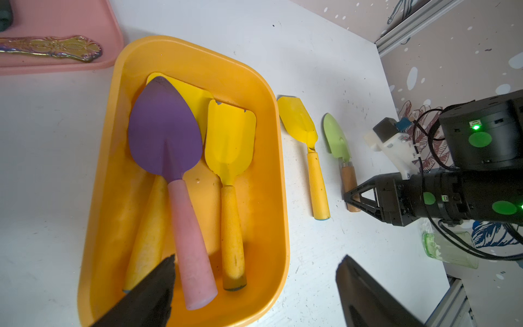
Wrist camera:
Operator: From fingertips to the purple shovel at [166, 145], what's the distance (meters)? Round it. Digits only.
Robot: 0.15
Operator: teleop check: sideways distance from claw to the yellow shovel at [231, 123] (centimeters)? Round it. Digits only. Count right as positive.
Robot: -3
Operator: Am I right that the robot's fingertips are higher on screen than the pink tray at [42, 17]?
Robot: no
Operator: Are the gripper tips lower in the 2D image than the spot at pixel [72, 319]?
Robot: no
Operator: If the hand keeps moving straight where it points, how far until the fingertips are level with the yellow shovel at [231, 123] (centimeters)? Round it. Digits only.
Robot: 17
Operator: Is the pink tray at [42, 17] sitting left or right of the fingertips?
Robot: left
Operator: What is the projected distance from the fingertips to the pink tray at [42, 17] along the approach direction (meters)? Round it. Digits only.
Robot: 0.16
